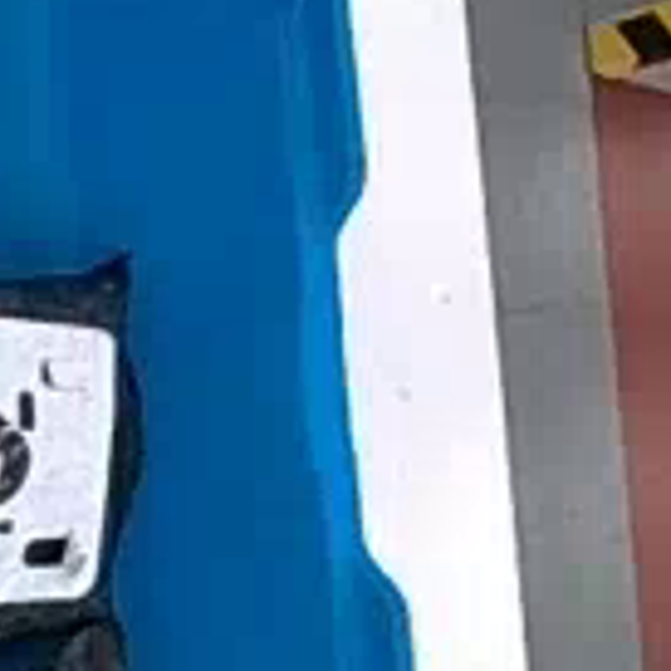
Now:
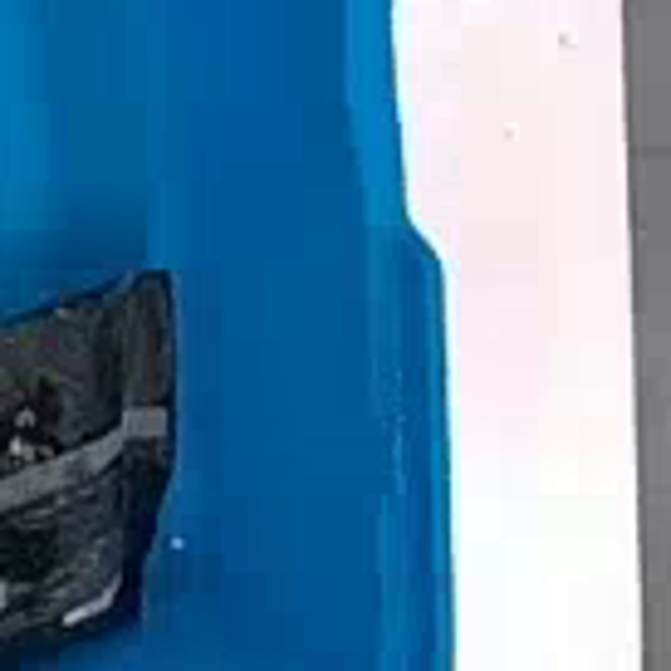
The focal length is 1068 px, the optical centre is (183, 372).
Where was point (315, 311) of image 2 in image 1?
[275, 640]
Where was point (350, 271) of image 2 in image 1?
[314, 604]
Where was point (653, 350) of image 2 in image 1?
hidden
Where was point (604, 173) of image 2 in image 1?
[481, 416]
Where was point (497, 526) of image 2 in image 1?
out of view
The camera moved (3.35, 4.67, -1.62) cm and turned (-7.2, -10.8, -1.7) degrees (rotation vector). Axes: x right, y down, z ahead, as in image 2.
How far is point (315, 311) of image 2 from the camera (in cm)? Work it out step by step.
Match in image 1: (275, 640)
Lens distortion: small
With the camera's turn undone = (275, 640) rotated by (7.2, 10.8, 1.7) degrees = (473, 513)
Parallax in y = 513 - 311 = 202 px
Pixels from centre = 513 - 372 = 141 px
Depth = (focal length · move down - pixels from centre · move ahead) / parallax = (1068 · 4.67 - 141 · (-1.62)) / 202 = (4987.56 - (-228.42)) / 202 = 5215.98 / 202 = 25.8 cm
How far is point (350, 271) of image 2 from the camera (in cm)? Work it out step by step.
Match in image 1: (314, 604)
Lens distortion: small
With the camera's turn undone = (314, 604) rotated by (7.2, 10.8, 1.7) degrees = (516, 480)
Parallax in y = 480 - 271 = 209 px
Pixels from centre = 480 - 372 = 108 px
Depth = (focal length · move down - pixels from centre · move ahead) / parallax = (1068 · 4.67 - 108 · (-1.62)) / 209 = (4987.56 - (-174.96)) / 209 = 5162.52 / 209 = 24.7 cm
